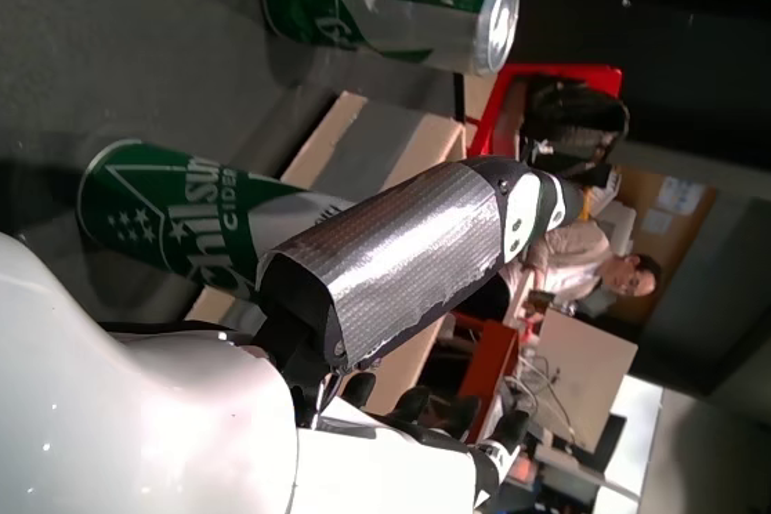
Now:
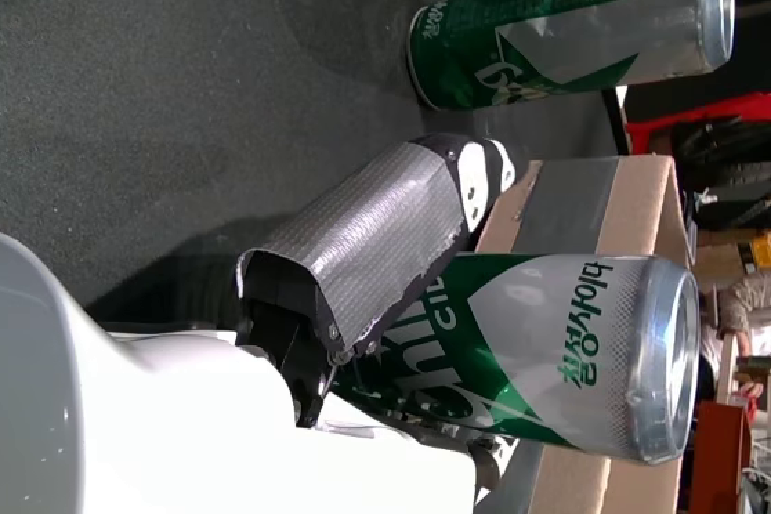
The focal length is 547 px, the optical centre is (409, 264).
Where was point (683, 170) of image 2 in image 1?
[528, 119]
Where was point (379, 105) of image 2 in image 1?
[226, 24]
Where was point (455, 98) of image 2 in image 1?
[299, 34]
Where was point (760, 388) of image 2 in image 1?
[539, 317]
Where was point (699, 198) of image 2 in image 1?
[538, 146]
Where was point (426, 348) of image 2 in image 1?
[213, 239]
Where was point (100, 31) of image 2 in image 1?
out of view
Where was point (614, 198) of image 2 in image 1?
[411, 147]
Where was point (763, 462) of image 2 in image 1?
[525, 375]
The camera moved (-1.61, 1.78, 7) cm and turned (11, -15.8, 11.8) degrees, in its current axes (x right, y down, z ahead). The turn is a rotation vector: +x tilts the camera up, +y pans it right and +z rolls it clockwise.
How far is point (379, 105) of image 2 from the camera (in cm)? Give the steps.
Same point in image 1: (226, 24)
Lens distortion: small
Without the rotation = (226, 24) rotated by (-11, 15.8, -11.8) degrees = (359, 173)
Disparity in y = 173 - 105 = 68 px
Pixels from centre = 173 - 264 = -91 px
Depth = (focal length * move down - pixels from centre * move ahead) / disparity = (547 * 1.78 - (-91) * 7) / 68 = (973.66 - (-637)) / 68 = 1610.66 / 68 = 23.7 cm
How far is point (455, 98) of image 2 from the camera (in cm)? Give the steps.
Same point in image 1: (299, 34)
Lens distortion: small
Without the rotation = (299, 34) rotated by (-11, 15.8, -11.8) degrees = (422, 163)
Disparity in y = 163 - 98 = 65 px
Pixels from centre = 163 - 264 = -101 px
Depth = (focal length * move down - pixels from centre * move ahead) / disparity = (547 * 1.78 - (-101) * 7) / 65 = (973.66 - (-707)) / 65 = 1680.66 / 65 = 25.9 cm
